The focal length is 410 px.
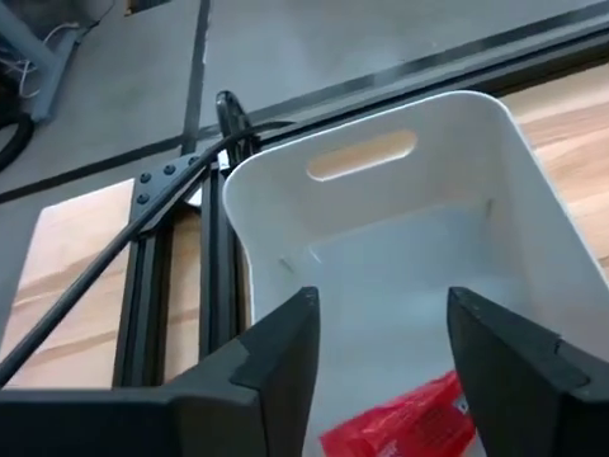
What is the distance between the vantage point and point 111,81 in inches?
86.00

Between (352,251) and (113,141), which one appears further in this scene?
(113,141)

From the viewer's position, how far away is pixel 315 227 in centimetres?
25.0

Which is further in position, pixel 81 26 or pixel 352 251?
pixel 81 26

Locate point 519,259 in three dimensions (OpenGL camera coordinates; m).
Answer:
(0.111, -0.016, -0.201)

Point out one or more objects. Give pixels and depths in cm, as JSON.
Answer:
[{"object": "white bin", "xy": [447, 217], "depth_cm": 24.0}, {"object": "flat red packet", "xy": [407, 419], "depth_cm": 18.5}]

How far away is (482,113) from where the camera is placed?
0.610ft

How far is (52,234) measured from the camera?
361 millimetres

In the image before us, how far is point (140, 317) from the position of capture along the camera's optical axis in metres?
0.262

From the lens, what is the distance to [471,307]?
3.44 inches

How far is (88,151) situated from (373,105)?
1.932 meters

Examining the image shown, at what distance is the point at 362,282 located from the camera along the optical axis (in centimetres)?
24.0

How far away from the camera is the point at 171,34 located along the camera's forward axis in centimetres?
223.1

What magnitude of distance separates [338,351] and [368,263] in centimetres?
5.4

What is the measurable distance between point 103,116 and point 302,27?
1.023 meters

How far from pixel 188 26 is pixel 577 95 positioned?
2.327 metres

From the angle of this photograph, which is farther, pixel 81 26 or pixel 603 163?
pixel 81 26

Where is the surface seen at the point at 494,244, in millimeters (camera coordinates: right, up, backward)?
(106, -9, -219)
